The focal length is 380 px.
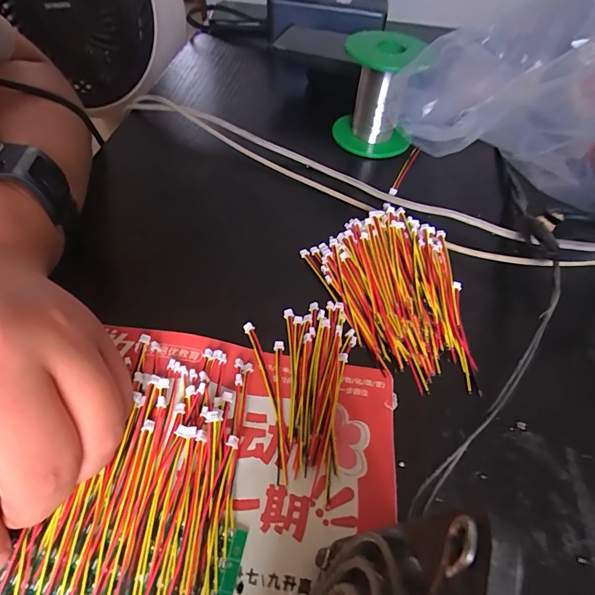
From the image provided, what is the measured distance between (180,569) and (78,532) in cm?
4.3

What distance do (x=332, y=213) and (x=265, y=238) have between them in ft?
0.185

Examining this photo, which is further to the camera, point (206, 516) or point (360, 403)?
point (360, 403)

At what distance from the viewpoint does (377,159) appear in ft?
1.039

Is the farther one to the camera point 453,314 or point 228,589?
point 453,314

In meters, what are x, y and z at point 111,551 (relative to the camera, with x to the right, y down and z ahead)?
(-0.071, 0.097, 0.146)

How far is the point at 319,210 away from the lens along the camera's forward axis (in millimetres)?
285

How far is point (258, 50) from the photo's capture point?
0.423 m

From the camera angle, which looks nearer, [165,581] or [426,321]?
[165,581]

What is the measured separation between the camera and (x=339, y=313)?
0.220 meters

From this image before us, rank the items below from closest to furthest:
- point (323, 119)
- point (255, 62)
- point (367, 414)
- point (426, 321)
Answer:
point (367, 414), point (426, 321), point (323, 119), point (255, 62)

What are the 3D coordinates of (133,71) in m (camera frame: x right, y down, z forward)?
(-0.210, -0.290, 0.487)

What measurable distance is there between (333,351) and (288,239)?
119 mm

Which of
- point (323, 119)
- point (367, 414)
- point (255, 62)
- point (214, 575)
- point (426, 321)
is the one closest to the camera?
point (214, 575)

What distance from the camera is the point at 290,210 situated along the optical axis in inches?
11.36

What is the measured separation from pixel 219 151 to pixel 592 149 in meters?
0.298

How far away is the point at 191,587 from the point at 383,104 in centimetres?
31.7

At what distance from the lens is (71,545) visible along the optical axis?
147mm

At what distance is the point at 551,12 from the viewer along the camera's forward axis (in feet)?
0.864

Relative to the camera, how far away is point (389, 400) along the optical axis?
0.192 meters

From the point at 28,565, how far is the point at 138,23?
547mm

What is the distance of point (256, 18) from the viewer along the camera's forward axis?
16.01 inches

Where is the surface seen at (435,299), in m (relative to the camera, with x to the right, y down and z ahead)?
(0.081, 0.001, 0.224)
